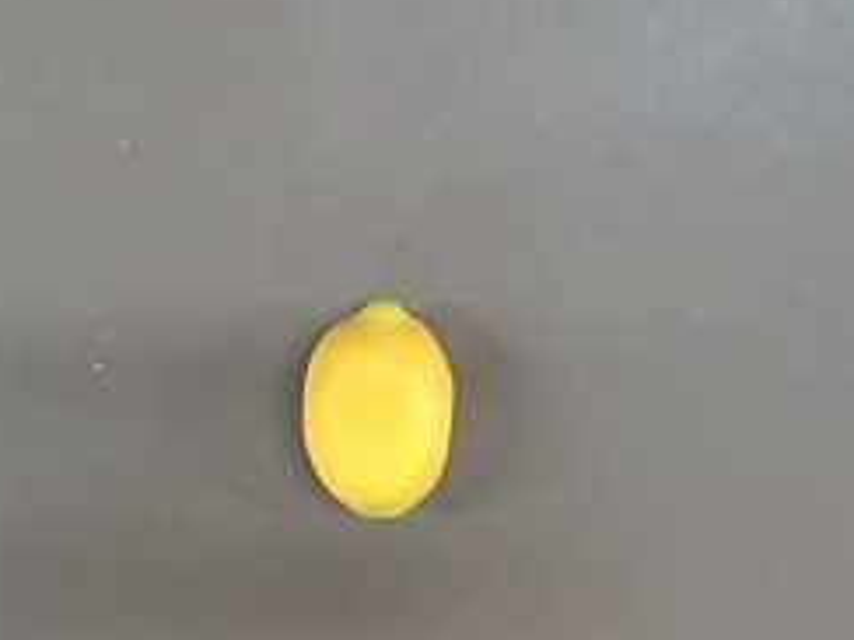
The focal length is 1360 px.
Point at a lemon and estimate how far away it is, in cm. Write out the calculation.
Position in the image: (379, 375)
Edges: (379, 299), (379, 515)
Size in pixels = 515 - 299 = 216 px
Real size ≈ 8.9 cm
Depth = focal length * real size / size in pixels = 1360 * 8.9 / 216 = 56.0 cm
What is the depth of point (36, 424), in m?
0.60
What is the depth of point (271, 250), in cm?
58.1
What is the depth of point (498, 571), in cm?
60.9
